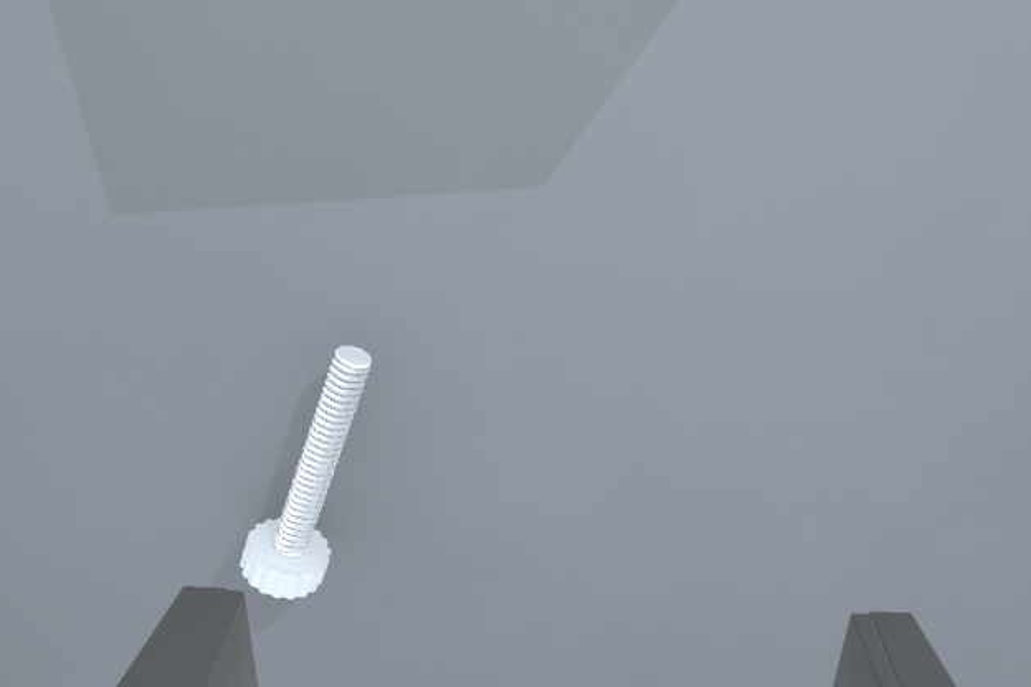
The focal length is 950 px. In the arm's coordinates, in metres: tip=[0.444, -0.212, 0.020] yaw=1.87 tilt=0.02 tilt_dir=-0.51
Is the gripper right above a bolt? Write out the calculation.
Bolt: at (289, 540)
Spot straight below the gripper: (551, 458)
Offset right in the picture ≈ -0.044 m
Offset up in the picture ≈ -0.013 m
Picture right, in the arm's axes = (cos(yaw), sin(yaw)) = (cos(1.87), sin(1.87)) = (-0.295, 0.956)
Picture up, in the arm's axes = (-sin(yaw), cos(yaw)) = (-0.956, -0.295)
Move = offset right * picture right + offset up * picture up = -0.044 * (-0.295, 0.956) + (-0.013) * (-0.956, -0.295) = (0.025, -0.038) m
Goal = tip + move = (0.444, -0.212) + (0.025, -0.038) = (0.469, -0.250) m
Length of the move = sqrt(0.025^2 + (-0.038)^2) = 0.045 m
Lined up (within 0.02 m)? 0.045 >= 0.02, so no
